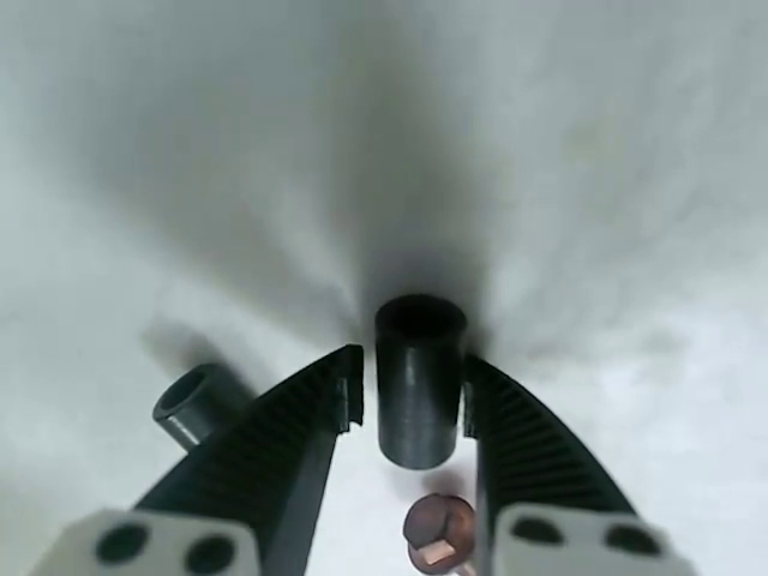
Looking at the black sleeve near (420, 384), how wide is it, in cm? approximately 1.8 cm
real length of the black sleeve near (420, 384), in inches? approximately 1.6 in
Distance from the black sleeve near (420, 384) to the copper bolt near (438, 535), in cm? approximately 4.9 cm
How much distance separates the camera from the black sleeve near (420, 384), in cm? approximately 11.3 cm
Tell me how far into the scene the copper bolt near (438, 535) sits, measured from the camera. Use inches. approximately 5.4 in
